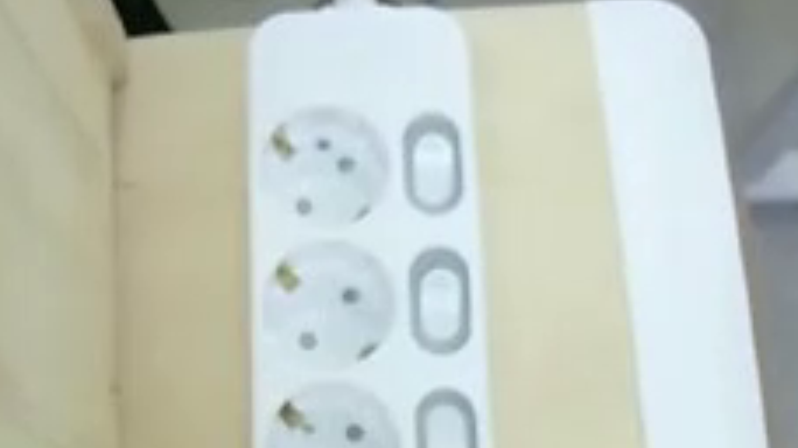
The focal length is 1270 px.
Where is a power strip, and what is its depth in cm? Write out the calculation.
Position in the image: (369, 369)
Edge pixels: (254, 304), (484, 292)
Apparent span = √((484 - 254)² + (304 - 292)²) = 230 px
Physical span ≈ 6.8 cm
Distance = focal length · physical span / apparent span = 1270 · 6.8 / 230 = 37.5 cm
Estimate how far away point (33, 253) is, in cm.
29.8
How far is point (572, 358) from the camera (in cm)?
40.5
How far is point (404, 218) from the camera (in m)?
0.37
